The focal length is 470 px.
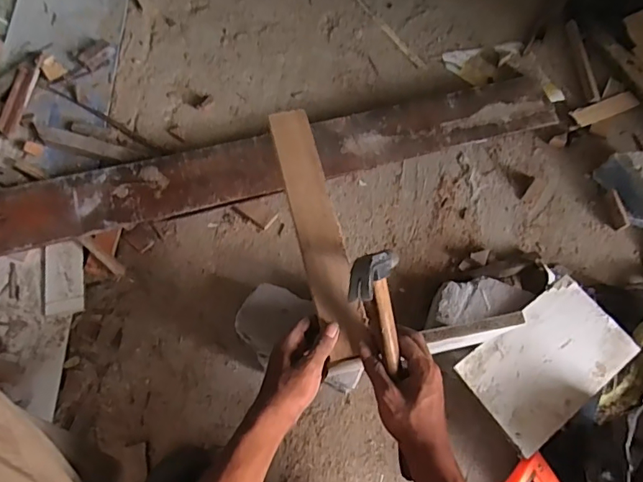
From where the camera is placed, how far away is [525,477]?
2.047 ft

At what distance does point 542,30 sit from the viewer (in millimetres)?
1038

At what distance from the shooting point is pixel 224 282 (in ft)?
2.619

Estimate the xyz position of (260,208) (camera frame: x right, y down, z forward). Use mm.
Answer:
(-108, -58, 838)

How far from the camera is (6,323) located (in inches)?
28.68

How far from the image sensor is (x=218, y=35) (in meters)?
1.001

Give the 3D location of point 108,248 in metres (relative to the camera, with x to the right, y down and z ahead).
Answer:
(-0.354, 0.012, 0.788)

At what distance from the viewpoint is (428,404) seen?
480 millimetres

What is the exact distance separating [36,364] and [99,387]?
0.332 ft

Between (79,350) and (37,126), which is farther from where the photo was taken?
(37,126)

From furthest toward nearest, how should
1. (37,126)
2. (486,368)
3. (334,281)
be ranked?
(37,126) > (486,368) > (334,281)

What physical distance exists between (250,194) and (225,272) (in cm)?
14.1

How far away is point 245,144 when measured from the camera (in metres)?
0.851

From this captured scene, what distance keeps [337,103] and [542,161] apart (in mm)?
420

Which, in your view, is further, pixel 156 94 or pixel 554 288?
pixel 156 94

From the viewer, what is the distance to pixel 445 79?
0.982 metres

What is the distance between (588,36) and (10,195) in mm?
1187

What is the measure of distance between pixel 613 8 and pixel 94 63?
1.109 metres

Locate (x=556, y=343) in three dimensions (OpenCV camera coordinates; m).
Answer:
(0.348, 0.151, 0.701)

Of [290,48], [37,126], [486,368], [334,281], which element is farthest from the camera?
[290,48]

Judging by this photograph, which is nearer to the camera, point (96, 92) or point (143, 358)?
point (143, 358)

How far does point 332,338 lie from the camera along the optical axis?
1.713 ft

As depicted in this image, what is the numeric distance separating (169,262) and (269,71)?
45.4cm
